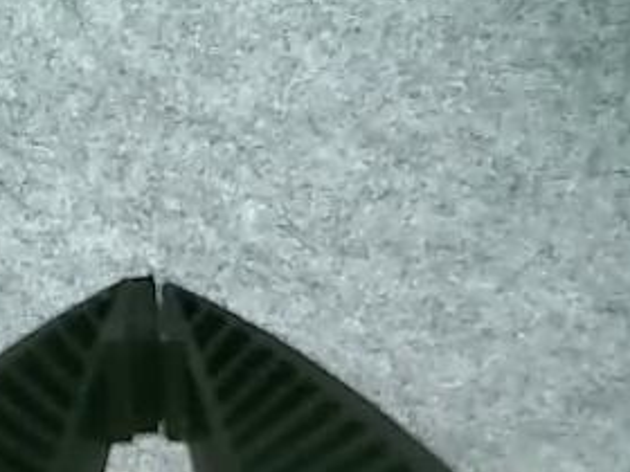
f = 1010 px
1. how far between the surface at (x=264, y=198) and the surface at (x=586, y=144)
76 mm
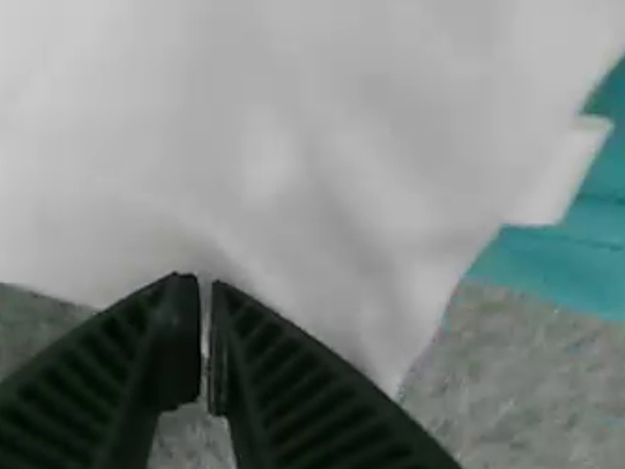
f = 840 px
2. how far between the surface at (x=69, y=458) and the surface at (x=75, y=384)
12 mm
